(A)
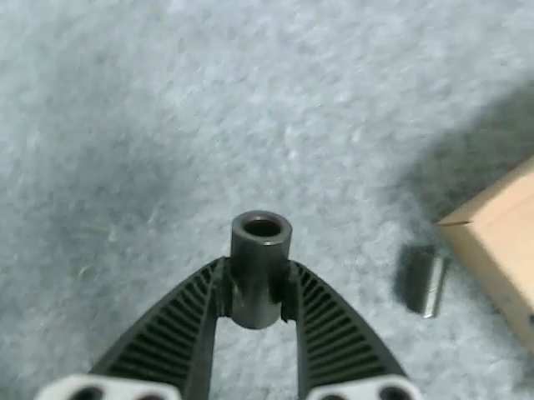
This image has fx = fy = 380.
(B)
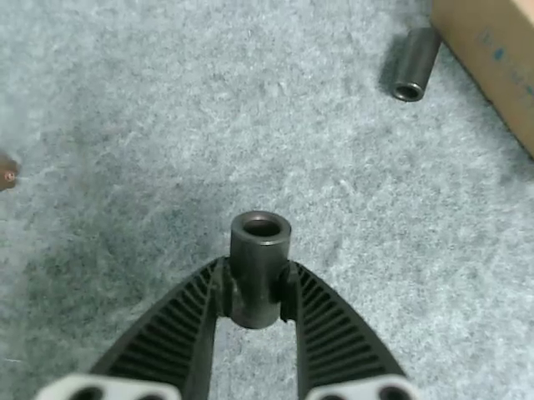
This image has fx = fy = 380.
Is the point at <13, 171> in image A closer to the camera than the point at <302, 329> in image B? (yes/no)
No
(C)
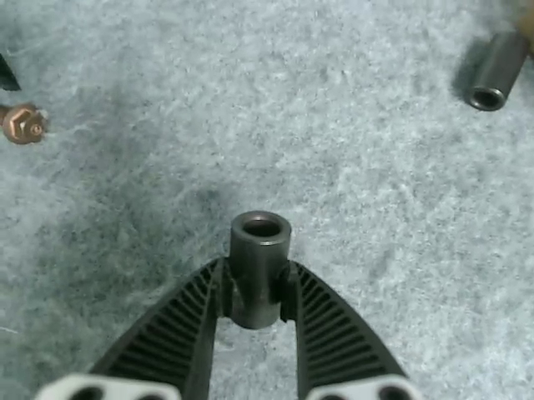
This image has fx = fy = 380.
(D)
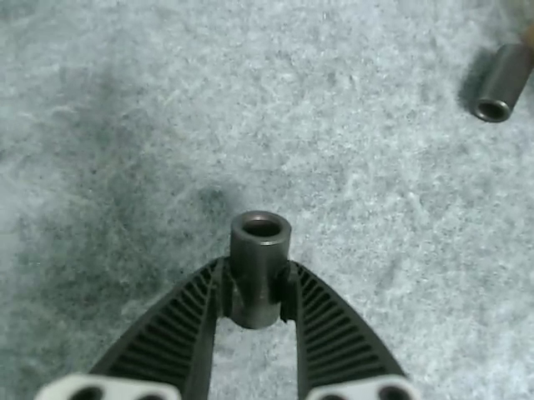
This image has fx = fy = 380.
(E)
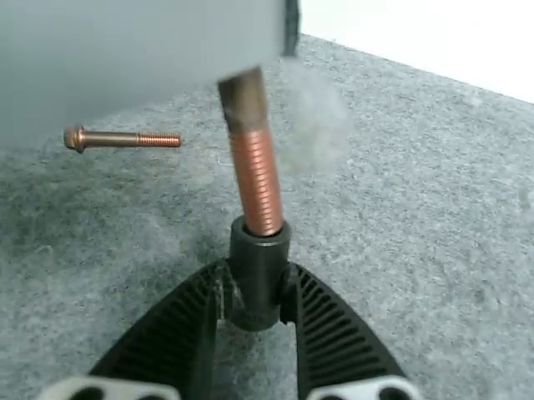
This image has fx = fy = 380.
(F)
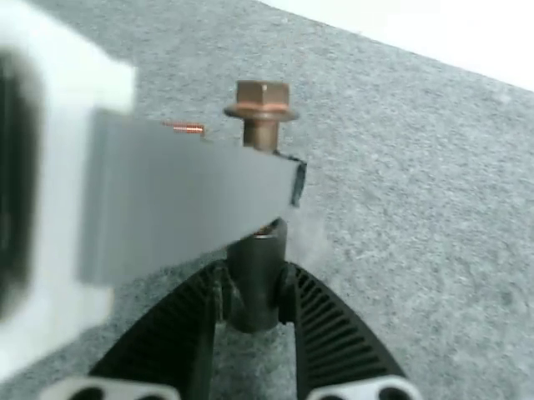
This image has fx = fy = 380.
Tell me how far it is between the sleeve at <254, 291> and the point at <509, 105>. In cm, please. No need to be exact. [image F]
Approx. 32 cm
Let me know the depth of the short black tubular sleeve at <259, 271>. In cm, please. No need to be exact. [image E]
Approx. 11 cm
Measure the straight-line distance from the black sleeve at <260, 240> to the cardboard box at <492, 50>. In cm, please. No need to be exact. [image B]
Approx. 15 cm
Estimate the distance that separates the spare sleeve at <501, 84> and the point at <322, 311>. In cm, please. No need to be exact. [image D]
Approx. 14 cm
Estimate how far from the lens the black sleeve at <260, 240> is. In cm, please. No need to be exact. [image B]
Approx. 11 cm
